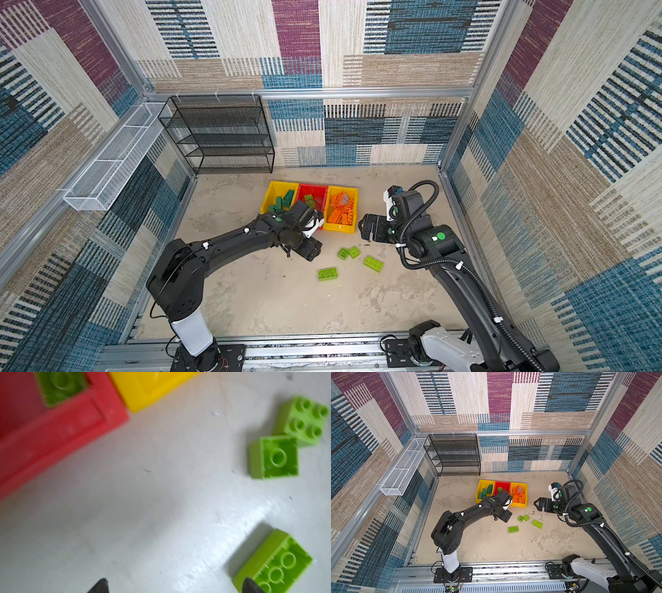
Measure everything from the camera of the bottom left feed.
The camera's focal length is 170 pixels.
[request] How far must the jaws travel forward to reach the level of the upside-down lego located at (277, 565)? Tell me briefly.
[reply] Around 42 millimeters to go.
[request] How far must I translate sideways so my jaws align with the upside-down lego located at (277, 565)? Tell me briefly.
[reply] Maybe 90 millimeters right.
